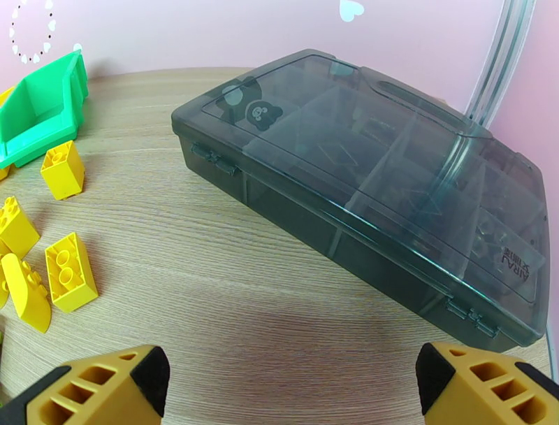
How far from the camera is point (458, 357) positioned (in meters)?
0.072

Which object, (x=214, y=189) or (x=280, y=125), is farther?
(x=214, y=189)

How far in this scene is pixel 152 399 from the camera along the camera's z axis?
75mm

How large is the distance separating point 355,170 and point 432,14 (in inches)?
12.83

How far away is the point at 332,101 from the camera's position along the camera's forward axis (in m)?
0.223

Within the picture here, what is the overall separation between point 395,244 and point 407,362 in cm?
8.0

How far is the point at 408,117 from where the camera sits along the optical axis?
0.222m

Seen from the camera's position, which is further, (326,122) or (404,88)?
(404,88)

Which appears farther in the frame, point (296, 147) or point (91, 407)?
point (296, 147)

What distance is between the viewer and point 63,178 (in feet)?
0.640

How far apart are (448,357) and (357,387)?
3.62 inches

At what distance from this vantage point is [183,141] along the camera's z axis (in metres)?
0.210

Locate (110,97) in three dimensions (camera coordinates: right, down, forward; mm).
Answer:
(-255, -175, 329)

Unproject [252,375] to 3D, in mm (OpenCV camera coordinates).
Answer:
(-21, 87, 148)

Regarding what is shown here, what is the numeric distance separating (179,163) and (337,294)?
176 millimetres

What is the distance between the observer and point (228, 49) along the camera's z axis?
0.365 m

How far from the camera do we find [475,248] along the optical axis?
14.2cm

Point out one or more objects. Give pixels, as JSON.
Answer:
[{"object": "green bin", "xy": [38, 112]}]
